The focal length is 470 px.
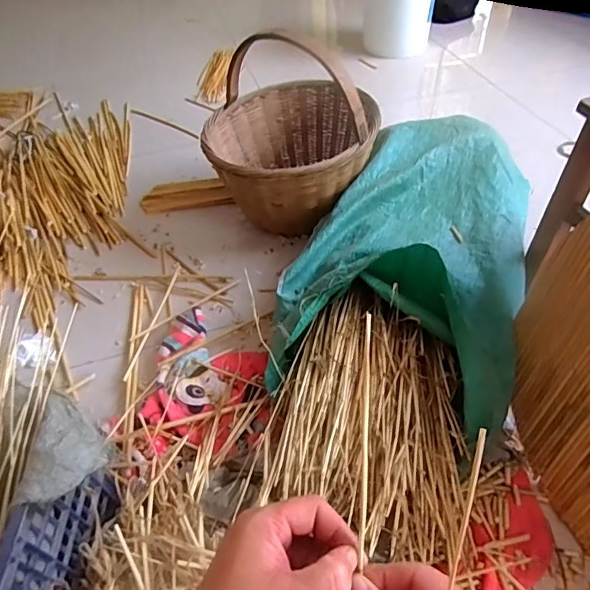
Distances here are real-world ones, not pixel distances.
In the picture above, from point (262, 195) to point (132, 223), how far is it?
1.506ft

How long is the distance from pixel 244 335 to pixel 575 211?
25.91 inches

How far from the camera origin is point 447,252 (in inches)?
35.26

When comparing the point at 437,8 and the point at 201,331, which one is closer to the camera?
the point at 201,331

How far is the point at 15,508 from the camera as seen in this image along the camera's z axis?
0.51m

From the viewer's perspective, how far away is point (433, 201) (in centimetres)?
101.7

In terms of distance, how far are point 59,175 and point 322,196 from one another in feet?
2.96

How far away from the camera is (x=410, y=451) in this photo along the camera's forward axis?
2.244 feet

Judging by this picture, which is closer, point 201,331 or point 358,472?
point 358,472

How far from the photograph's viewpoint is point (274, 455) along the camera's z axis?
70.8cm

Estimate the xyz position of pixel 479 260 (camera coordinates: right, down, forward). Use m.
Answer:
(0.343, -0.065, 0.868)

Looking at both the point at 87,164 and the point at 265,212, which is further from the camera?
the point at 87,164

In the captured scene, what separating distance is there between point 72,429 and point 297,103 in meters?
1.03

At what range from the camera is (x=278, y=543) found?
27.3 centimetres

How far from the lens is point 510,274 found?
33.00 inches

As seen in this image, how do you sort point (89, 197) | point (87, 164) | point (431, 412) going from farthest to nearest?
point (87, 164) → point (89, 197) → point (431, 412)

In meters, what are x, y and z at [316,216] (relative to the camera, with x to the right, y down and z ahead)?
(0.053, -0.192, 1.145)

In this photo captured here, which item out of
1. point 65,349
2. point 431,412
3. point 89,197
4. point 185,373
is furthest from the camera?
point 89,197

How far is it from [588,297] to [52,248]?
1216mm

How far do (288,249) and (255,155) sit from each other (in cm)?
32.5

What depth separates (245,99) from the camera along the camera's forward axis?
4.061ft

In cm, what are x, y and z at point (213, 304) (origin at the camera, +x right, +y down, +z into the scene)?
(-18.6, 2.2, 106.9)

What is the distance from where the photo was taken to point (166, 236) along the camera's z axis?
1.26 meters
